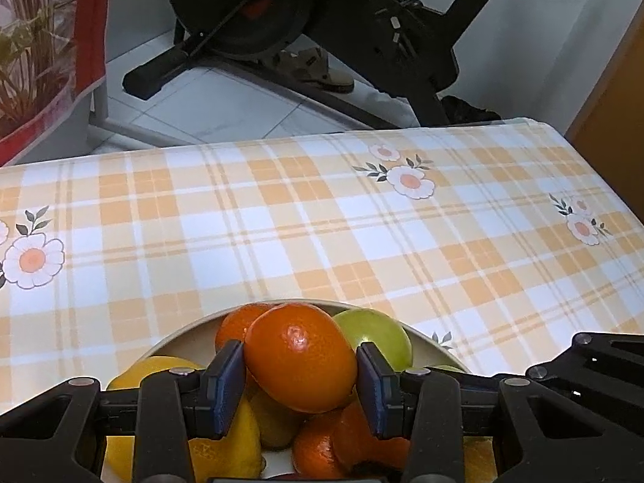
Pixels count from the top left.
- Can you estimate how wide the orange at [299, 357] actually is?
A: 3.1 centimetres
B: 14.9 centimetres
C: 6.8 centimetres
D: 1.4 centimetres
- A
